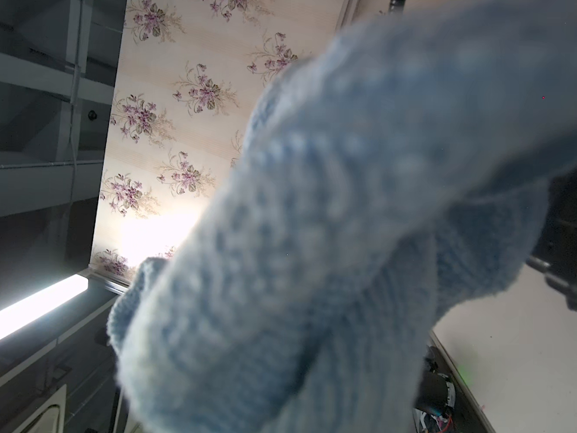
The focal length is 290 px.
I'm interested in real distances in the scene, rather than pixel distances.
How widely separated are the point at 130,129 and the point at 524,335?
3.110 feet

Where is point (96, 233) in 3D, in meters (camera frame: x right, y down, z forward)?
(-0.612, 0.050, 0.887)

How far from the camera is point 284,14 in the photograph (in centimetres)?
71.2

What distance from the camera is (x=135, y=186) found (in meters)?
0.839

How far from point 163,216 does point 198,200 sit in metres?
0.122

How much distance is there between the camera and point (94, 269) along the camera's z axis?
0.910 meters

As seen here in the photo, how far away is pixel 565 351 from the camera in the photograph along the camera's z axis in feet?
1.145

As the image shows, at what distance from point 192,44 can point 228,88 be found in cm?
13.5

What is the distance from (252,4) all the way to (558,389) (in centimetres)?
85.4

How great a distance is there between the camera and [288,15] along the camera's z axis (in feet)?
2.336

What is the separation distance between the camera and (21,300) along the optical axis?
0.652 meters

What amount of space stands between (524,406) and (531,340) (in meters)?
0.077

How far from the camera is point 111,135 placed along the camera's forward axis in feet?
2.686

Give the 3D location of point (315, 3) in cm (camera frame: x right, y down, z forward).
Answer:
(6.0, -46.0, 70.0)

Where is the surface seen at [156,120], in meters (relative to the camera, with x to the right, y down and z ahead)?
(-0.366, -0.246, 0.795)

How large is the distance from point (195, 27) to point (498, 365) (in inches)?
35.34

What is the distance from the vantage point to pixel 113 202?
0.858m

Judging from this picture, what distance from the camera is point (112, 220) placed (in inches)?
34.24
